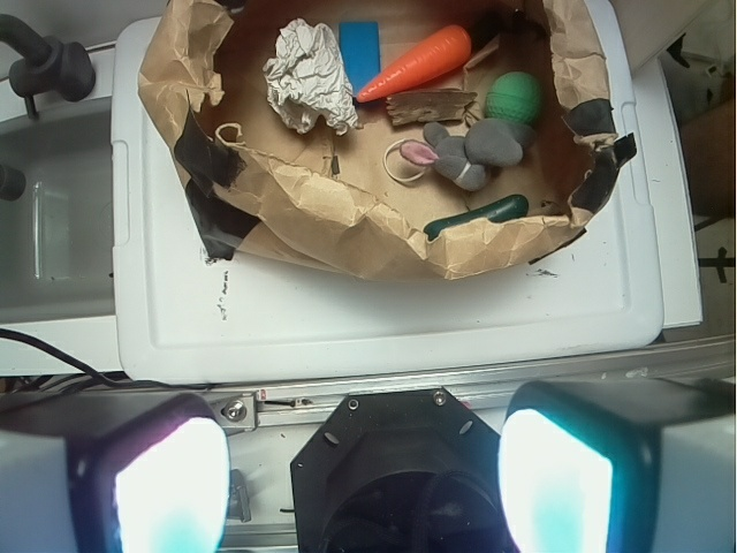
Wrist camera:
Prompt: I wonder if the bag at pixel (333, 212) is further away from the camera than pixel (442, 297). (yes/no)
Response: no

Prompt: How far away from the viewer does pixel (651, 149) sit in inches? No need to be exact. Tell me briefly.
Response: Maybe 11in.

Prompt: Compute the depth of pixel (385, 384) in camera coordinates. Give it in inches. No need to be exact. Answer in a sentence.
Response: The camera is 11in from pixel (385, 384).

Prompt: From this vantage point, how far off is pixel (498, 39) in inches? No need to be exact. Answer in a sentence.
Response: It's 11in away.

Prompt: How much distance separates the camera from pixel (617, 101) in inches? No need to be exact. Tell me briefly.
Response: About 11in.

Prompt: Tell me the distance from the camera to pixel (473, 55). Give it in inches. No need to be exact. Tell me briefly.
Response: Approximately 11in.

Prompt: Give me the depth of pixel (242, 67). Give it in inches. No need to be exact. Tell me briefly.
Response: Somewhere near 11in.

